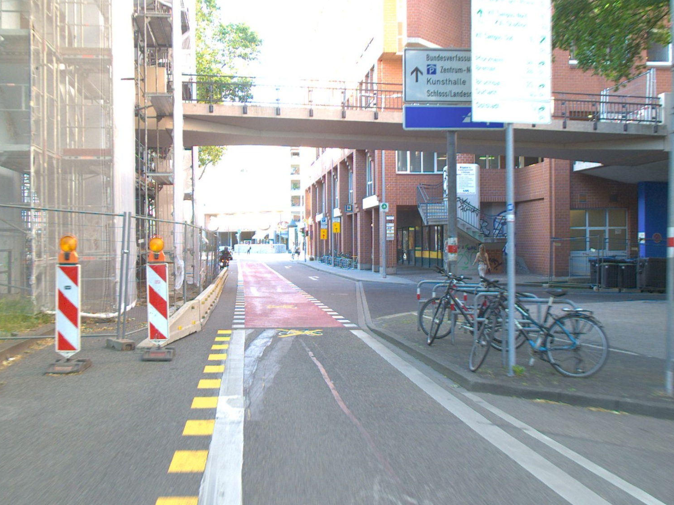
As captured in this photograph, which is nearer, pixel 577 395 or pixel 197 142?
pixel 577 395

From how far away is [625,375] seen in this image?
8787 millimetres

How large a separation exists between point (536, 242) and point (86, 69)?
25.4 metres

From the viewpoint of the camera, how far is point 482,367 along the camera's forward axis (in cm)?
888

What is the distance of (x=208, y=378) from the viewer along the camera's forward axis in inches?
343

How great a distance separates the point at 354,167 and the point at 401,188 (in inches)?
329

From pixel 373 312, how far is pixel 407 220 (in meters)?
30.5

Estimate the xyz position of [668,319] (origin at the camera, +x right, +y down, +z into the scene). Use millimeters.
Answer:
(7017, 1343, 15690)

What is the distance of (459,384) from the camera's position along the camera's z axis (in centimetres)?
862

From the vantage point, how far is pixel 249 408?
285 inches

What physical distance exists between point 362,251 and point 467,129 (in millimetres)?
31921

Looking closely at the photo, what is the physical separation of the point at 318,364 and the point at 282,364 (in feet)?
1.62

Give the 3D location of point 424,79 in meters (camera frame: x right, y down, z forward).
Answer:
(1.82, -3.46, 15.28)

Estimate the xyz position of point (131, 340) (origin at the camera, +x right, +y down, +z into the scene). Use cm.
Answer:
(-347, 142, 1220)

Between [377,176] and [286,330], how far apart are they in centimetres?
2667

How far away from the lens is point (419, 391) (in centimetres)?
819

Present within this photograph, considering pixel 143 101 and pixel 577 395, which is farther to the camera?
pixel 143 101

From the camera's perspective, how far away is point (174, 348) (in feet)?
34.4

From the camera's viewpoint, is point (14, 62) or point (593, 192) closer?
point (14, 62)

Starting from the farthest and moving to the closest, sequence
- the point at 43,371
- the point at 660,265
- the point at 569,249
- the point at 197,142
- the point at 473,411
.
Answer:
the point at 569,249, the point at 660,265, the point at 197,142, the point at 43,371, the point at 473,411

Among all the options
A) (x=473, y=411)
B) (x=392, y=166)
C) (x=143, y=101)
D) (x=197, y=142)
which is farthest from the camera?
(x=392, y=166)

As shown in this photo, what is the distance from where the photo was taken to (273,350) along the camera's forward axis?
11.2m

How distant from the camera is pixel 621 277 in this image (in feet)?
93.5
